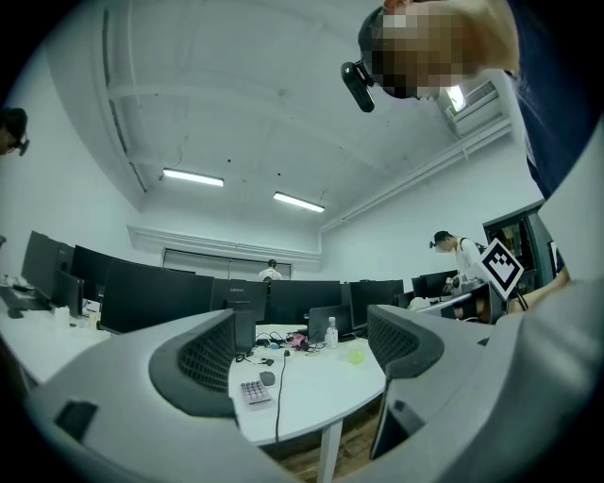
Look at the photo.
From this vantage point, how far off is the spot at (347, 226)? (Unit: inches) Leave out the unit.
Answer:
147.8
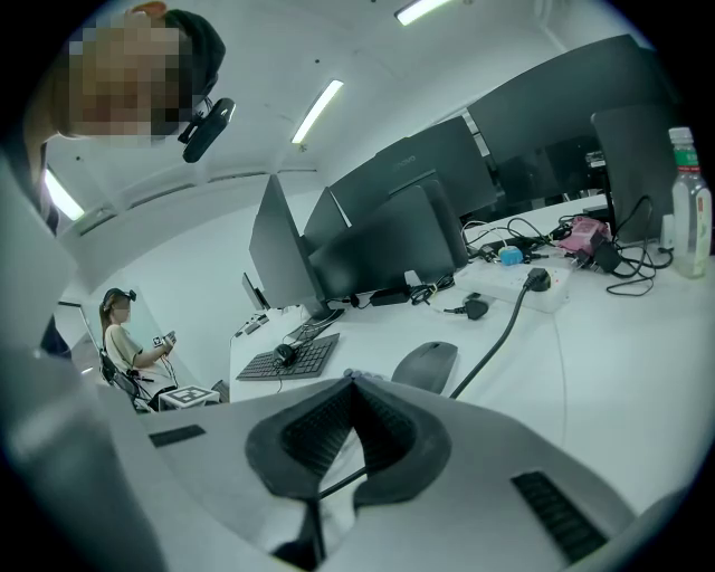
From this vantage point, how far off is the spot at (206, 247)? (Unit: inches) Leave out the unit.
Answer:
80.4
